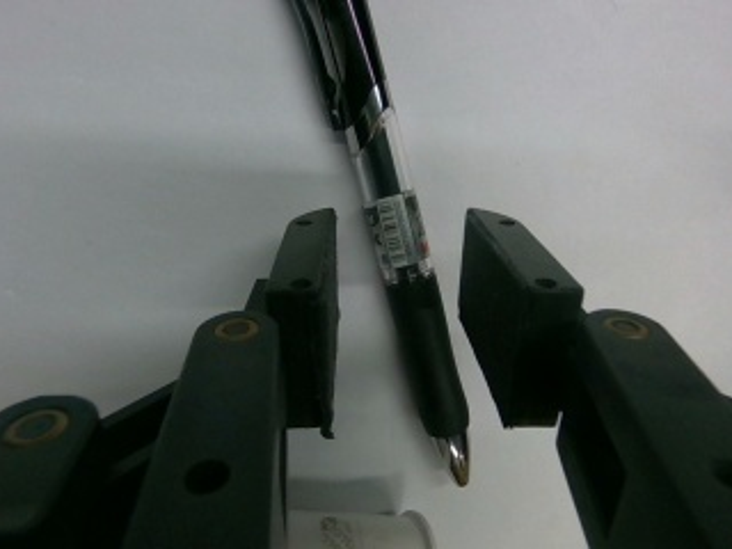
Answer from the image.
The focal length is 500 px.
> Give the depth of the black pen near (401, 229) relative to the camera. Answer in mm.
Roughly 110 mm from the viewpoint.
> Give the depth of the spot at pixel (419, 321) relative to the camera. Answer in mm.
Roughly 114 mm from the viewpoint.
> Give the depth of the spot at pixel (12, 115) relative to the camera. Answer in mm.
Roughly 94 mm from the viewpoint.
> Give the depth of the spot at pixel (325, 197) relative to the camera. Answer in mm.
Roughly 113 mm from the viewpoint.
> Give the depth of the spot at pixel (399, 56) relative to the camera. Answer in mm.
Roughly 115 mm from the viewpoint.
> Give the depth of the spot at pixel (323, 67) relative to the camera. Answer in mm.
Roughly 106 mm from the viewpoint.
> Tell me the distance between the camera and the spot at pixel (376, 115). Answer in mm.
107 mm from the camera.
